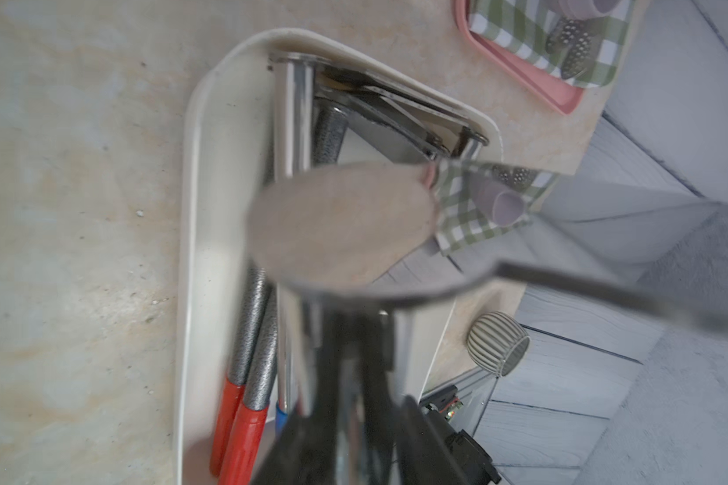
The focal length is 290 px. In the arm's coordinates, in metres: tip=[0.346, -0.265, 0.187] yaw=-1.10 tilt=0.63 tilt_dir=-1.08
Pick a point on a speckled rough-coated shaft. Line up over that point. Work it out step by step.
Speckled rough-coated shaft: pixel (263, 369)
Going straight down, the gripper lands at: (212, 220)
Error right in the picture ≈ 0.007 m
Error up in the picture ≈ -0.108 m
Picture right, in the arm's axes = (cos(yaw), sin(yaw)) = (cos(-1.10), sin(-1.10)) = (0.454, -0.891)
Picture up, in the arm's axes = (-sin(yaw), cos(yaw)) = (0.891, 0.454)
Move = error right * picture right + error up * picture up = 0.007 * (0.454, -0.891) + (-0.108) * (0.891, 0.454) = (-0.093, -0.055) m
Target = tip + move = (0.346, -0.265) + (-0.093, -0.055) = (0.253, -0.320) m
Length of the move = sqrt((-0.093)^2 + (-0.055)^2) = 0.108 m
Lined up before the move (within 0.02 m)? 0.108 >= 0.02, so no
